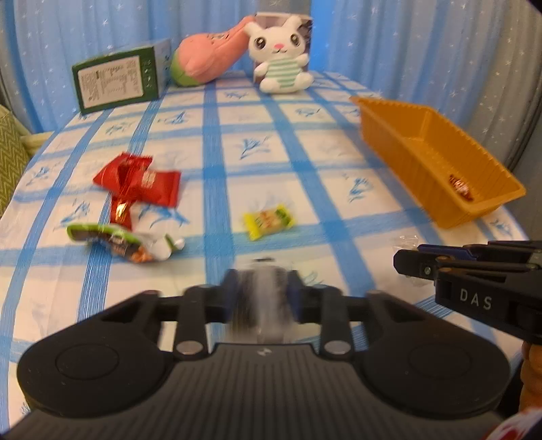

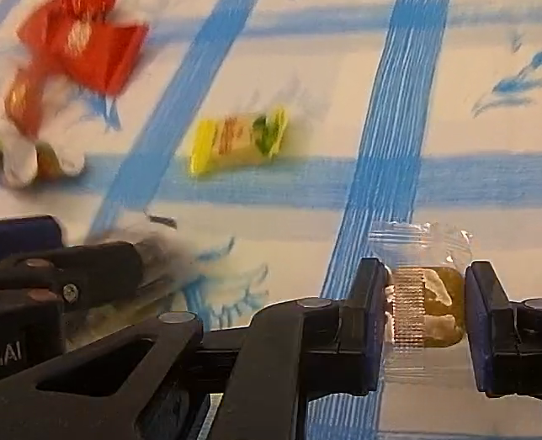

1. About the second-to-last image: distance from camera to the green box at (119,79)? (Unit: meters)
0.415 meters
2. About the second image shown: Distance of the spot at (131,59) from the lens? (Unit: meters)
0.340 meters
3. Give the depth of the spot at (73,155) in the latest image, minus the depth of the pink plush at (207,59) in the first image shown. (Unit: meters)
-0.158 meters
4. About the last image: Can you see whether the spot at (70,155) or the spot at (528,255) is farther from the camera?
the spot at (70,155)
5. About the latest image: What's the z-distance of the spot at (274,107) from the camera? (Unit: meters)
0.289 meters
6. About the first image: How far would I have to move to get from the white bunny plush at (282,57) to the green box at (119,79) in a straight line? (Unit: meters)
0.350 meters
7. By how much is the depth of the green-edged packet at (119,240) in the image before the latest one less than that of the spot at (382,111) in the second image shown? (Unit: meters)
0.073 meters
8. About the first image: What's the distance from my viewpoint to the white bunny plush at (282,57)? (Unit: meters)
0.452 meters
